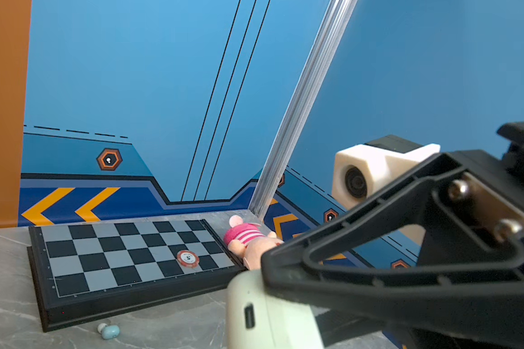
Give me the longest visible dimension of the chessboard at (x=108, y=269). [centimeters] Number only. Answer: 31.0
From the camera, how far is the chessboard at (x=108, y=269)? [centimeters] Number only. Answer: 44.5
